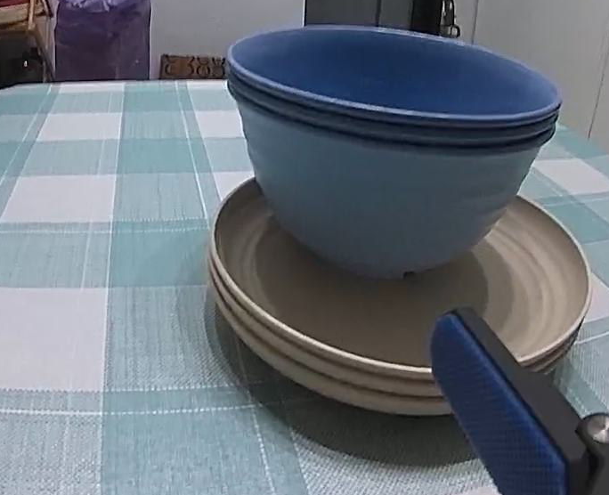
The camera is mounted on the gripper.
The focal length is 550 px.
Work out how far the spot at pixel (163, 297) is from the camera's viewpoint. Around 278 mm.
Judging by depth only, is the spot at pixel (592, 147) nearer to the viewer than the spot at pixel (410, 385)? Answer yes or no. No
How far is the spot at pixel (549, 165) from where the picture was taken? 498 mm.
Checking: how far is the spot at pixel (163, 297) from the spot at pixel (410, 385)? Roughly 142 mm in a straight line.
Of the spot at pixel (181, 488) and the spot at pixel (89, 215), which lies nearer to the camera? The spot at pixel (181, 488) is in front.
